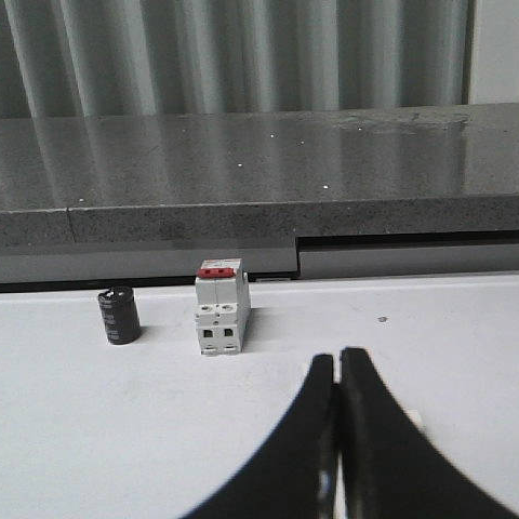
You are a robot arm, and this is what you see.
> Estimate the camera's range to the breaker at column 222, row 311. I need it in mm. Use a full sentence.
The breaker at column 222, row 311 appears at a camera distance of 454 mm.
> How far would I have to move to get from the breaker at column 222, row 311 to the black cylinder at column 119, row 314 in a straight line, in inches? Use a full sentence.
The black cylinder at column 119, row 314 lies at a distance from the breaker at column 222, row 311 of about 3.8 in.
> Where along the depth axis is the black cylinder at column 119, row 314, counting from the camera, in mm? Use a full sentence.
The distance from the camera to the black cylinder at column 119, row 314 is 474 mm.
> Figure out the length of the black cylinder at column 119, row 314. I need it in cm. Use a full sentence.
Tip to tip, the black cylinder at column 119, row 314 measures about 5.3 cm.
